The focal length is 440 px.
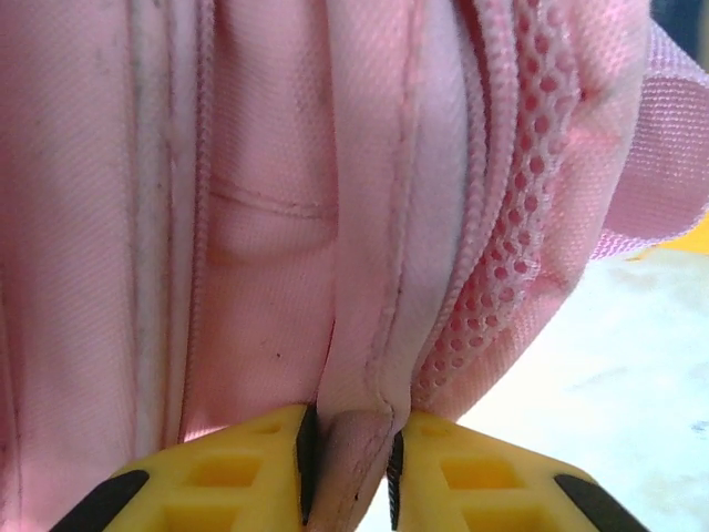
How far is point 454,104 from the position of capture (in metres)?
0.061

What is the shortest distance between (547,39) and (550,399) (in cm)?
11.2

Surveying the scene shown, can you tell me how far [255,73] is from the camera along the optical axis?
0.214 ft

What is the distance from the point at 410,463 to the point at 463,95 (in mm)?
57

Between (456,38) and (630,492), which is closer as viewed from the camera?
(456,38)

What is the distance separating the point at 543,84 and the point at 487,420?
10.6 centimetres

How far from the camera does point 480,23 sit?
0.199 feet

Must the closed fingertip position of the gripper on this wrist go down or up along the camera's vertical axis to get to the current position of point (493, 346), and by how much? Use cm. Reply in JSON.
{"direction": "up", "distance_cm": 2.0}

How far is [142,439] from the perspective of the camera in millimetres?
82

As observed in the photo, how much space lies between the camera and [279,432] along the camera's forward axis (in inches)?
3.02

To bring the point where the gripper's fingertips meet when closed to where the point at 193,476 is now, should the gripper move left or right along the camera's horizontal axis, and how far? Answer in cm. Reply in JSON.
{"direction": "left", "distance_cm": 2.4}

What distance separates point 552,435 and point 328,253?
11.3cm

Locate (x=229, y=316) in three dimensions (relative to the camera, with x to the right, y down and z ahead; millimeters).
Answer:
(-22, 9, 81)

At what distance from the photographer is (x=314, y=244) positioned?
73 mm

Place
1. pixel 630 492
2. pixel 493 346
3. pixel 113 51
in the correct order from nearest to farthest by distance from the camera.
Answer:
pixel 113 51 → pixel 493 346 → pixel 630 492

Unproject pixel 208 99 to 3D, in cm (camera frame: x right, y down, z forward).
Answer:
(-2.1, -2.5, 6.5)

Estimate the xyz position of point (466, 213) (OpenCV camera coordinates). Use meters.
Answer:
(0.019, -0.009, 0.068)

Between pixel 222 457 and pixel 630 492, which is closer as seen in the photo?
pixel 222 457

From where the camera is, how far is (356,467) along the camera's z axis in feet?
0.246

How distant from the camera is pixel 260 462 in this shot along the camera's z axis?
6.8cm

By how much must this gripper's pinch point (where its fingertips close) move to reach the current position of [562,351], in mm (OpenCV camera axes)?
(65, -9, 39)

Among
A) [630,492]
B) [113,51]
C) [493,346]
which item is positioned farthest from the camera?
[630,492]

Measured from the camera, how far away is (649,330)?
13.3 centimetres

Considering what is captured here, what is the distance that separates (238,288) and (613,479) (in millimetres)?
149

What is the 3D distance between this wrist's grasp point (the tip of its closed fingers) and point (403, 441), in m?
0.020

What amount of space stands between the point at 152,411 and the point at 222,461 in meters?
0.019
